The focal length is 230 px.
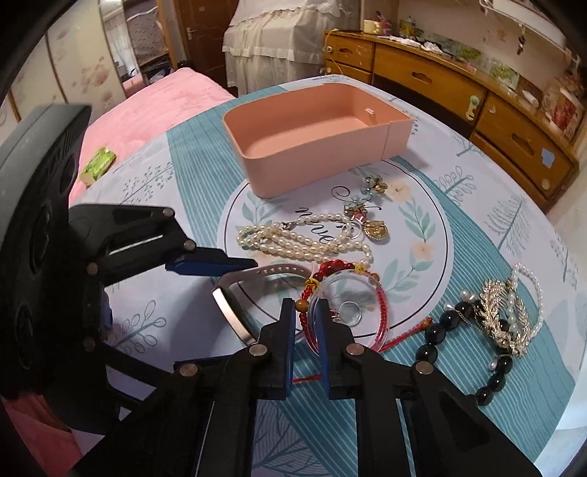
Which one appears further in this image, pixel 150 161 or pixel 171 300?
pixel 150 161

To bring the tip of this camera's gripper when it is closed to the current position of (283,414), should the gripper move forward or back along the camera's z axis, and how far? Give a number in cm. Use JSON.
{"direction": "back", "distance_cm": 2.2}

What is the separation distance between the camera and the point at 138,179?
8.97 inches

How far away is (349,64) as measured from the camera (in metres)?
0.748

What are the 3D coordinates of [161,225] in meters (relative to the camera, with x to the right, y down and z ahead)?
(-0.086, -0.016, 0.117)

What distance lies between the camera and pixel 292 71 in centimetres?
96.0

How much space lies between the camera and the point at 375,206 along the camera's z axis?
0.591 ft

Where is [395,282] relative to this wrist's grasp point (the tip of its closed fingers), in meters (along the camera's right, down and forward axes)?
(0.063, -0.015, 0.016)

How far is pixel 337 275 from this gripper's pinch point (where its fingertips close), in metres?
0.032

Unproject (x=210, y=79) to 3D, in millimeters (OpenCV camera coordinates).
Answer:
(-471, -872, 824)

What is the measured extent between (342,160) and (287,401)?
7.72 inches

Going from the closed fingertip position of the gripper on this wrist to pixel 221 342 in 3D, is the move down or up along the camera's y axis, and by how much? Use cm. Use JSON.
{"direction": "down", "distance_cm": 2.3}

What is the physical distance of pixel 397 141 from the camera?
0.200 meters

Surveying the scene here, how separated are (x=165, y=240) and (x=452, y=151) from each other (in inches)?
12.72

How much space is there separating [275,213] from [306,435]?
16.3cm

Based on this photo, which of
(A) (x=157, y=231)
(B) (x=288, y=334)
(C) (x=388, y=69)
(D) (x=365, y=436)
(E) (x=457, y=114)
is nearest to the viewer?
(D) (x=365, y=436)

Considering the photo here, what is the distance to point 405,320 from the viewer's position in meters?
0.132

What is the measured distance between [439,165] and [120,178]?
427 millimetres

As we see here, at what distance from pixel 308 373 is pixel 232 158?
0.219 metres

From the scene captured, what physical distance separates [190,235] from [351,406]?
176mm

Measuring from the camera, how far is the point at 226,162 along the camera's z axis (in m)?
0.221

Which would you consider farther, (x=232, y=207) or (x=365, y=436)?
(x=232, y=207)

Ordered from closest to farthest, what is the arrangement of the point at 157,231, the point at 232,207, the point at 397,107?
the point at 157,231
the point at 232,207
the point at 397,107

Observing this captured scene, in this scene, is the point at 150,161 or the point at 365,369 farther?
the point at 150,161

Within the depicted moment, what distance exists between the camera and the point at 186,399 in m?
0.051

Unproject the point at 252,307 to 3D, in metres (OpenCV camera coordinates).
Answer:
(-0.033, 0.036, 0.142)

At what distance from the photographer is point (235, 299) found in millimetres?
145
